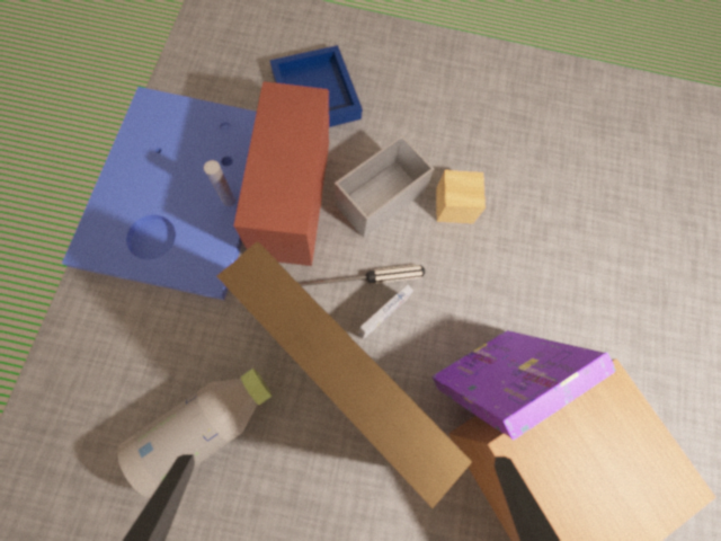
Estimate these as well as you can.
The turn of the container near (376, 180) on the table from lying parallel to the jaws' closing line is 40 deg.
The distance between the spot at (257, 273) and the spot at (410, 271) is 199 mm.
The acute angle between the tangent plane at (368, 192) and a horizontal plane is 1 deg.
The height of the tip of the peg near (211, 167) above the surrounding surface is 68 mm.
